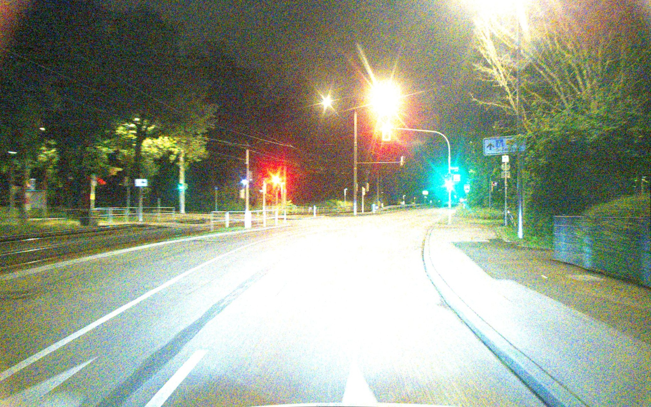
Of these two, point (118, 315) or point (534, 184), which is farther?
point (534, 184)

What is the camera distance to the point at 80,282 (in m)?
10.2

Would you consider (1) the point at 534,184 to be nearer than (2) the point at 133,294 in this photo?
No

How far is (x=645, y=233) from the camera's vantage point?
9.22 meters

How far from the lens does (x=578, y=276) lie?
10298 mm

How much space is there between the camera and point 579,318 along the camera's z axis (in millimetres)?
6806

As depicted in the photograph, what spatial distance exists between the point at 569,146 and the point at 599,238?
268 inches

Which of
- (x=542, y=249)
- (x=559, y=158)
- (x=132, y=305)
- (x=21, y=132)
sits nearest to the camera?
(x=132, y=305)

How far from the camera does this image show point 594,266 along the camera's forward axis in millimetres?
11368

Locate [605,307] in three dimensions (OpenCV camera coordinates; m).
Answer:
(3.65, 1.36, 7.28)

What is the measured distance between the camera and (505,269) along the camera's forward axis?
37.8 ft

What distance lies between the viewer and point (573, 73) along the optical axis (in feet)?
71.7

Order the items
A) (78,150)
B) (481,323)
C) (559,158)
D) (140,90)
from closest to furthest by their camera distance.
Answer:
1. (481,323)
2. (559,158)
3. (78,150)
4. (140,90)

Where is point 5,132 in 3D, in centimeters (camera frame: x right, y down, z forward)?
(-1373, -272, 2314)

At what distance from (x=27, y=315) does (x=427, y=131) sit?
2966 centimetres

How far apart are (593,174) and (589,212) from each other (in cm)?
690

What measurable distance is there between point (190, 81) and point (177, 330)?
37803 mm

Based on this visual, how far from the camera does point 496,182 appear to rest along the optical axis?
49887mm

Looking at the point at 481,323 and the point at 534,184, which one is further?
the point at 534,184

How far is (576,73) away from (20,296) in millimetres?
21257

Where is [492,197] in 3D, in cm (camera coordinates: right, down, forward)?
(1650, -24, 5602)

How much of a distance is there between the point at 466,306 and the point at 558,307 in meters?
1.21

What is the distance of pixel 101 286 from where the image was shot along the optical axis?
385 inches
